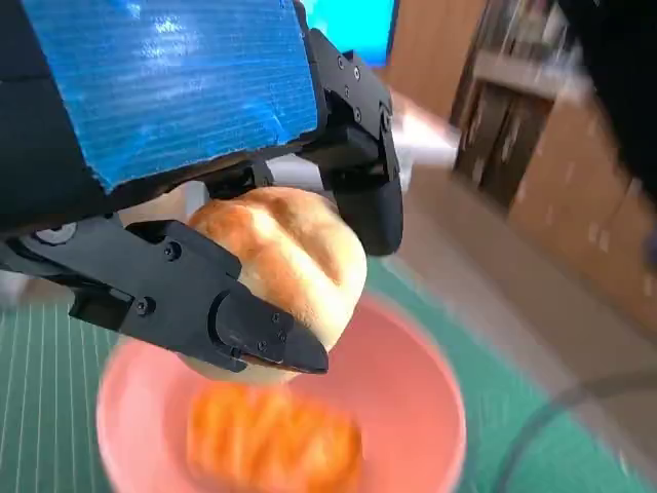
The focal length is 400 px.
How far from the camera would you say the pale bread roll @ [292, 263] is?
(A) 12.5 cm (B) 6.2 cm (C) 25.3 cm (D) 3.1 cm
(A) 12.5 cm
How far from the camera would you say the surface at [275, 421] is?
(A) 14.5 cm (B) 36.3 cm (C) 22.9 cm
(C) 22.9 cm
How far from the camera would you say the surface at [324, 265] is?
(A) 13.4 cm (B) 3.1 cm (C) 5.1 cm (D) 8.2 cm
(A) 13.4 cm
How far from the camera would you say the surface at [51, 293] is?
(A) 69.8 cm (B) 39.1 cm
(B) 39.1 cm
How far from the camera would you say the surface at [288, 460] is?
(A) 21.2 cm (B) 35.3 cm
(A) 21.2 cm
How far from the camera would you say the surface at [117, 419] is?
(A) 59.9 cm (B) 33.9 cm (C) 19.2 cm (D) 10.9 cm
(C) 19.2 cm
